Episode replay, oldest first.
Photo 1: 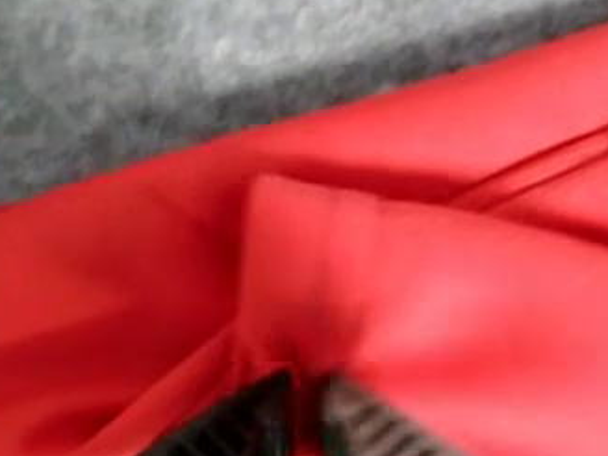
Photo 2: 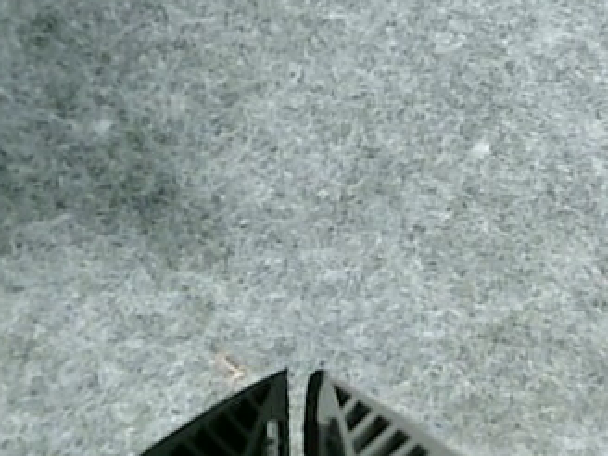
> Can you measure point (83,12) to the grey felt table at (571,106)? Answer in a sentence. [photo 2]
The direct distance between point (83,12) and the grey felt table at (571,106) works out to 96 millimetres.
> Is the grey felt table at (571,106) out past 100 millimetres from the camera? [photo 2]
Yes.
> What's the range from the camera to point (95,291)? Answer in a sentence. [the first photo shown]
The distance between the camera and point (95,291) comes out to 125 millimetres.
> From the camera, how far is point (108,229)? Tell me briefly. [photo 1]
The picture puts point (108,229) at a depth of 125 millimetres.
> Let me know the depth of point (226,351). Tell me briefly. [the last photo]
The z-distance from the camera to point (226,351) is 154 millimetres.
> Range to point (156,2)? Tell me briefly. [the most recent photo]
Point (156,2) sits 153 millimetres from the camera.
